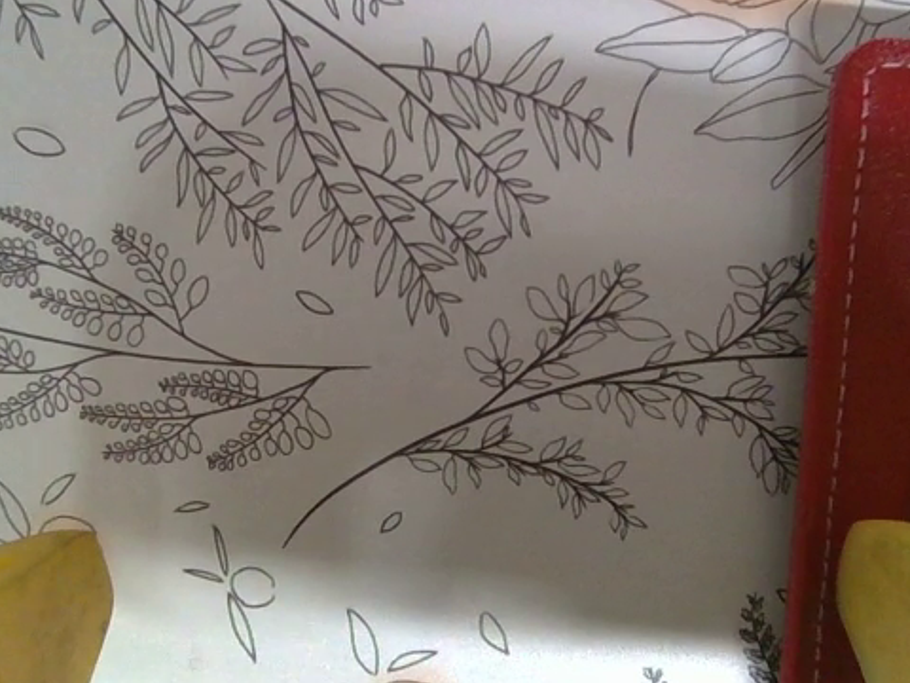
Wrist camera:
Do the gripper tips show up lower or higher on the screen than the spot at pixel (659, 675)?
higher
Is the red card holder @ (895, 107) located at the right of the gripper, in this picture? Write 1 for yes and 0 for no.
1
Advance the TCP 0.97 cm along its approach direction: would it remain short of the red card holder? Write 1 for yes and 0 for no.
1
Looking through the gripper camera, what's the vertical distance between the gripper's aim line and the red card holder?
up 5.3 cm
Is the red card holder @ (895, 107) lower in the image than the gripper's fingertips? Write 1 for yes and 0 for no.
0
